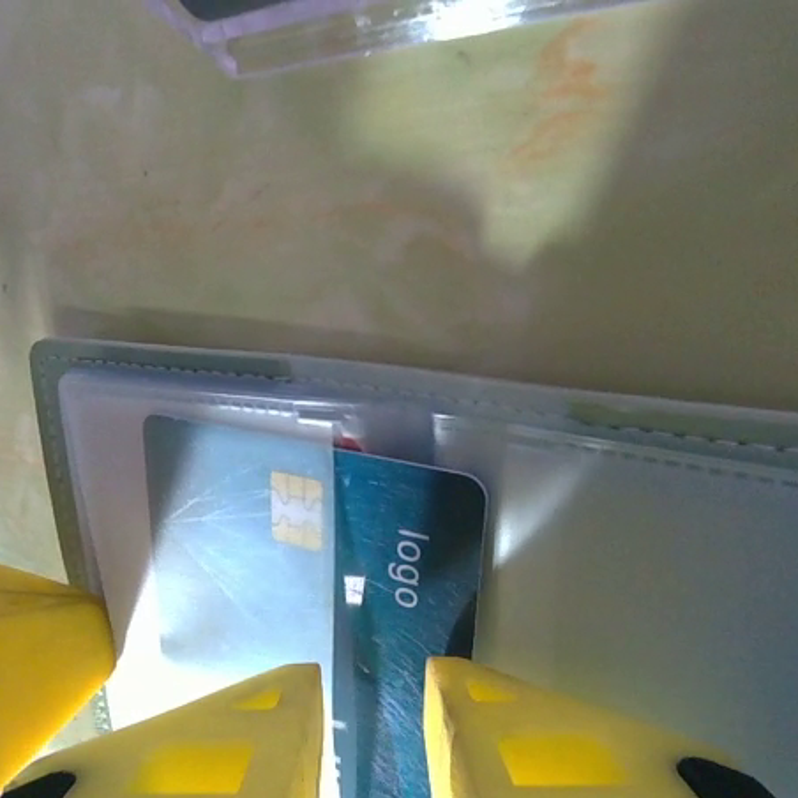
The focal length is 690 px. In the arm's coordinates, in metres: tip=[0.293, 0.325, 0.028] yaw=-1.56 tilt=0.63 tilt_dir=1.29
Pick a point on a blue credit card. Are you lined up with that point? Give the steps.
Blue credit card: at (410, 565)
Spot straight below the gripper: (394, 675)
Gap right in the picture ≈ 0.003 m
Gap up in the picture ≈ 0.019 m
Picture right, in the arm's axes = (cos(yaw), sin(yaw)) = (cos(-1.56), sin(-1.56)) = (0.011, -1.000)
Picture up, in the arm's axes = (-sin(yaw), cos(yaw)) = (1.000, 0.011)
Move = gap right * picture right + gap up * picture up = 0.003 * (0.011, -1.000) + 0.019 * (1.000, 0.011) = (0.019, -0.003) m
Goal = tip + move = (0.293, 0.325) + (0.019, -0.003) = (0.312, 0.322) m
Distance to move = sqrt(0.019^2 + (-0.003)^2) = 0.019 m
Lined up (within 0.02 m)? 0.019 < 0.02, so yes
